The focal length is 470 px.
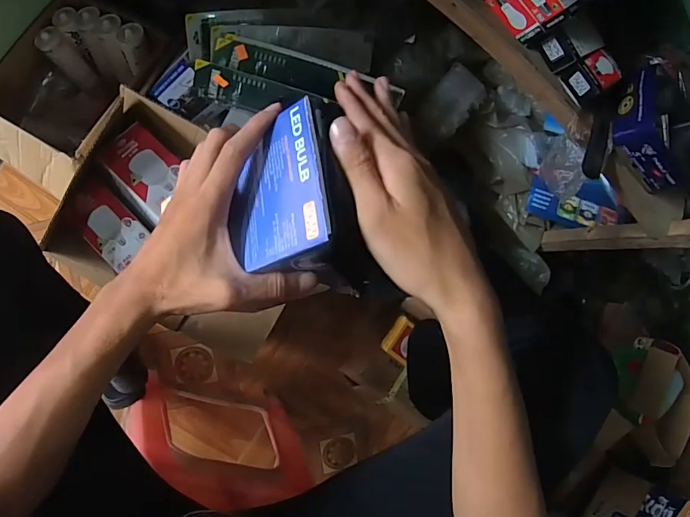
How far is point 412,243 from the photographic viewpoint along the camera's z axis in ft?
0.894

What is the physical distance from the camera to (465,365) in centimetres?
28.3

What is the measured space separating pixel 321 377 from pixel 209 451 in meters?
0.292

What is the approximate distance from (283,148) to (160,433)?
18.20 inches

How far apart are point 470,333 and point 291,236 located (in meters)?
0.125

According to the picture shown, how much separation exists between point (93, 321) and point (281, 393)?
719 millimetres

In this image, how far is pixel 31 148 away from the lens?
0.616 meters

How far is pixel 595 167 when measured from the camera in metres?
0.539

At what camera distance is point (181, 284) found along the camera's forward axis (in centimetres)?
30.4

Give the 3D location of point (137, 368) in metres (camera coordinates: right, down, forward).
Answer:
(-0.334, 0.177, 0.687)

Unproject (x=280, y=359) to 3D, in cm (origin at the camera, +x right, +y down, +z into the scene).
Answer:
(-13.6, 21.7, 97.3)

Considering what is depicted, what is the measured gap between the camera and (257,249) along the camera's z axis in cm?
30.6

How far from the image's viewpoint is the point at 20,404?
251 mm

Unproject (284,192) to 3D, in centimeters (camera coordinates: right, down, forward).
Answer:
(-3.8, -4.2, 29.7)

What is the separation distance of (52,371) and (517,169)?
86.0cm

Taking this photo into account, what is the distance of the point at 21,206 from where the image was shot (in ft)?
2.533

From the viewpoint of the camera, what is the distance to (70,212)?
0.564 metres

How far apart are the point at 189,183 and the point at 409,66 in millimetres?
614
